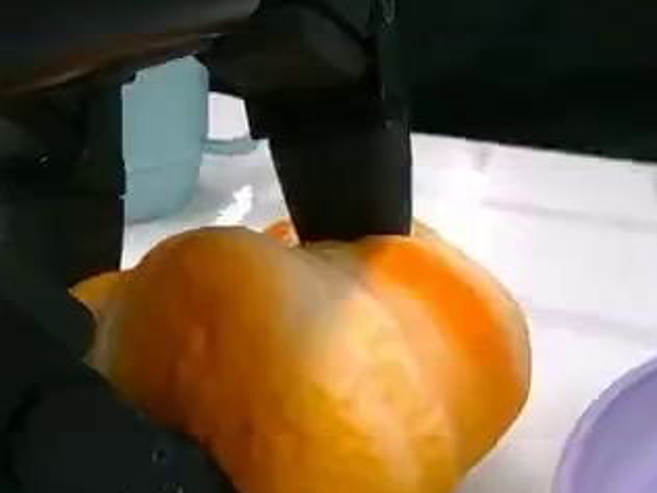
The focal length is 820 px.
Query: Range to pixel column 458, row 102? Answer in centimetres. Tell me briefly.
Result: The depth at pixel column 458, row 102 is 59.9 centimetres.
Query: From the camera's point of view, is pixel column 456, row 42 or pixel column 601, row 419 farther away? Use a full sentence.
Result: For pixel column 601, row 419 versus pixel column 456, row 42, the deeper object is pixel column 456, row 42.
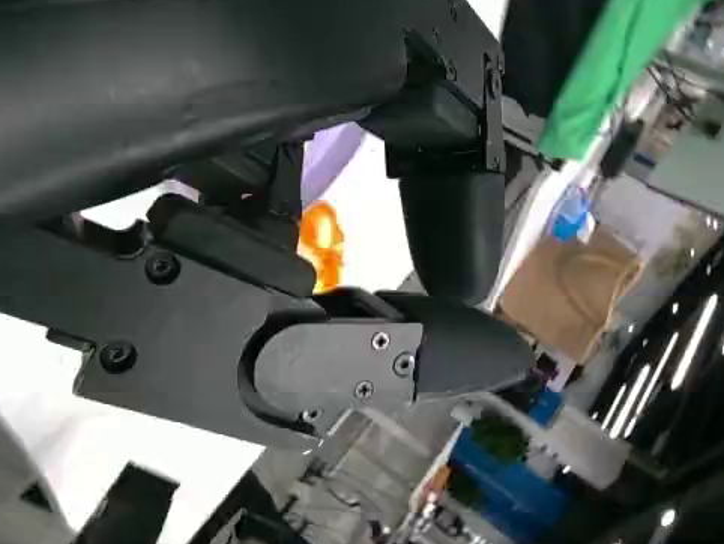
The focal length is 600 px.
Query: Range to pixel column 667, row 459? Answer in centimetres. Tell me briefly.
Result: The depth at pixel column 667, row 459 is 459.9 centimetres.
Query: From the camera's point of view, is pixel column 359, row 205 or pixel column 657, row 245 farther away? Use a full sentence.
Result: For pixel column 657, row 245 versus pixel column 359, row 205, the deeper object is pixel column 657, row 245.
